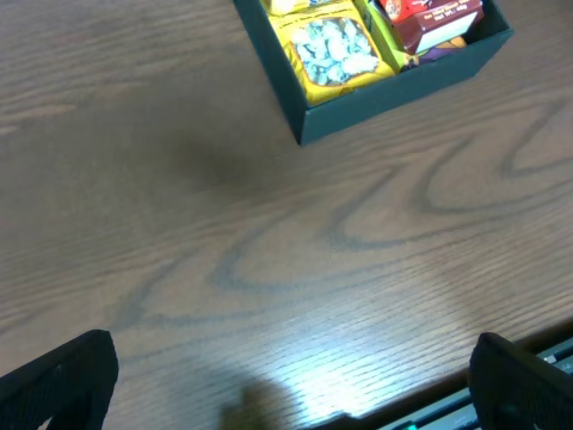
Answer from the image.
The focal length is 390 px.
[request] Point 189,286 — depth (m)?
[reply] 0.362
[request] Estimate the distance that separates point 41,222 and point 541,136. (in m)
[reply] 0.508
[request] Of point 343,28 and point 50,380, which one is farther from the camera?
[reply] point 343,28
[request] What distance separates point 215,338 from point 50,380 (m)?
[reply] 0.294
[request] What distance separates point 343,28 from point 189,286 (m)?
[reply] 0.289
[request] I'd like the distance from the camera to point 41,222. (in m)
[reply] 0.371
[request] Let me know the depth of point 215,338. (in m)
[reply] 0.353
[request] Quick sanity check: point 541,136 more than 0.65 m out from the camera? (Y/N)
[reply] N
